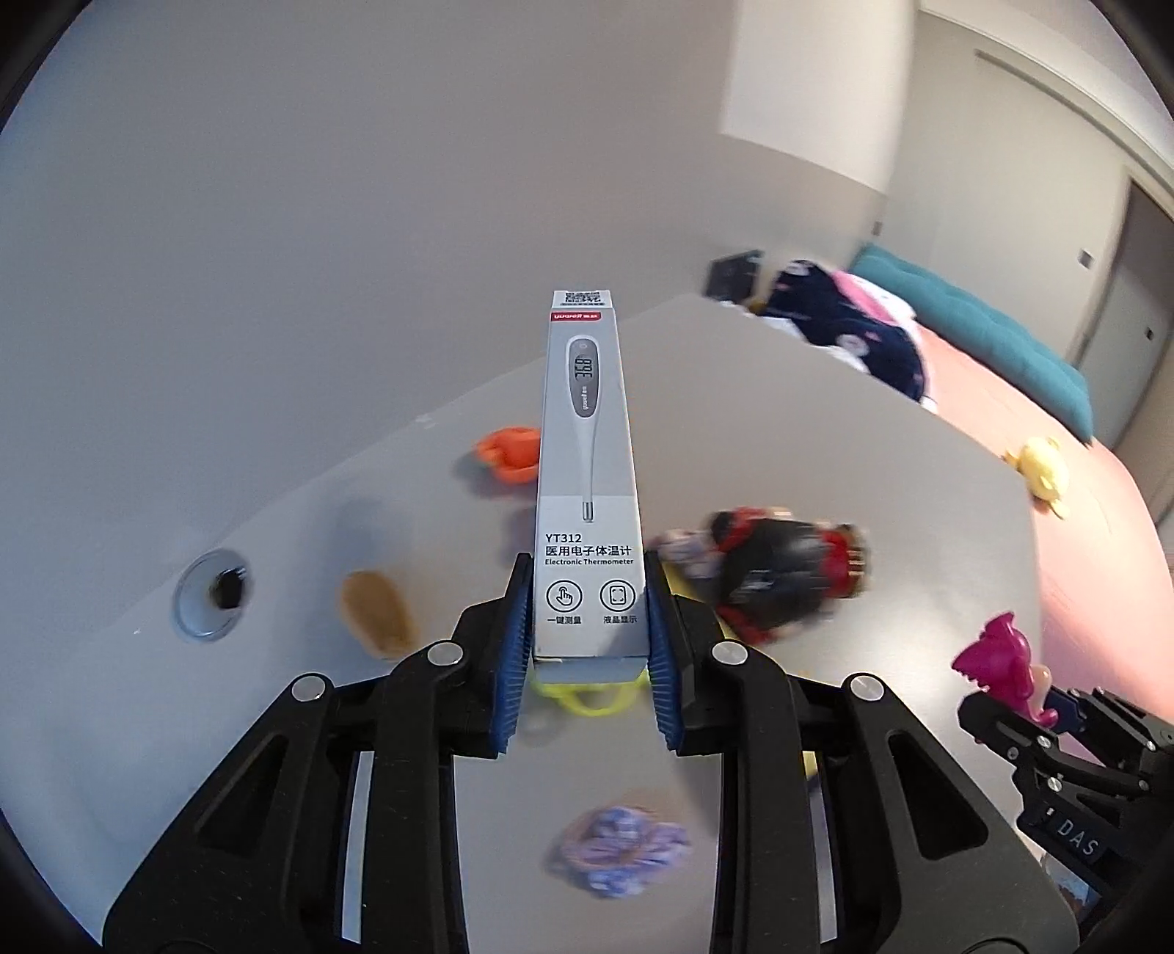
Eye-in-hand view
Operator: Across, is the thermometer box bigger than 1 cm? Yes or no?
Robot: yes
